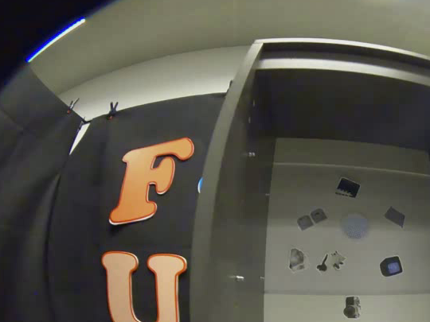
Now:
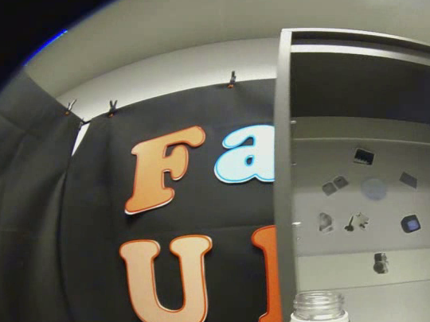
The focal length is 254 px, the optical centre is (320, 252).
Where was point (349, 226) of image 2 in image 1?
[322, 266]
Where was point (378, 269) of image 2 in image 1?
[349, 314]
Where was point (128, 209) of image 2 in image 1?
[112, 219]
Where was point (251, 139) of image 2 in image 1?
hidden
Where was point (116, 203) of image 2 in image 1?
[103, 210]
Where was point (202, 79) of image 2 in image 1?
[201, 86]
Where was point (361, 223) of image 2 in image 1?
[335, 263]
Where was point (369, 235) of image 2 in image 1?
[343, 277]
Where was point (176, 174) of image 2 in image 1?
[160, 188]
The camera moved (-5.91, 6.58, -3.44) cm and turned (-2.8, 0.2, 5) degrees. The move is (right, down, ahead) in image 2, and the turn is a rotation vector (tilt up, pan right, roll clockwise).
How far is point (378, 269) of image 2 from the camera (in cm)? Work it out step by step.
In image 1: (349, 314)
Lens distortion: too large to triangulate
Depth by eye ≈ 52.1 cm
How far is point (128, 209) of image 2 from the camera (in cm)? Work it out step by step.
In image 1: (112, 219)
Lens distortion: too large to triangulate
Depth by eye ≈ 66.3 cm
